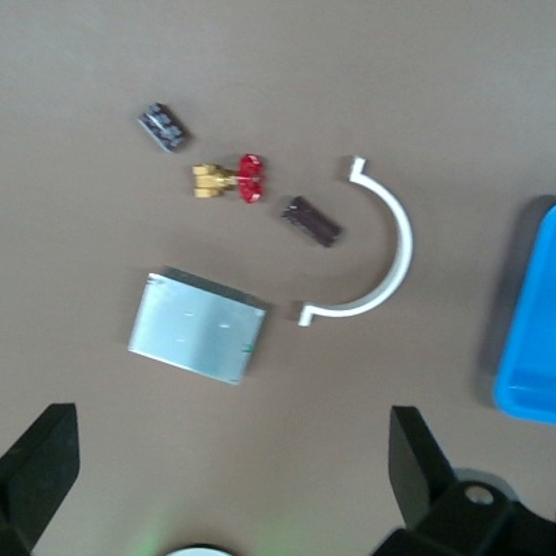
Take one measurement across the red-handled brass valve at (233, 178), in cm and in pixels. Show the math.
Actual size ≈ 7.2 cm
Edges: (196, 178), (262, 178)
Apparent size = 262 − 196 = 66 px
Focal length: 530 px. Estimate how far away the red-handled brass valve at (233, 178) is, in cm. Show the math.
Distance = focal length × actual size ÷ apparent size = 530 × 7.2 ÷ 66 = 57.8 cm
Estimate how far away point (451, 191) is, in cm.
58.4
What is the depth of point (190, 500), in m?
0.686
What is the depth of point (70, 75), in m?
0.571
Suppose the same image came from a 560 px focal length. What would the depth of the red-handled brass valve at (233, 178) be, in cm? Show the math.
Distance = focal length × actual size ÷ apparent size = 560 × 7.2 ÷ 66 = 61.1 cm
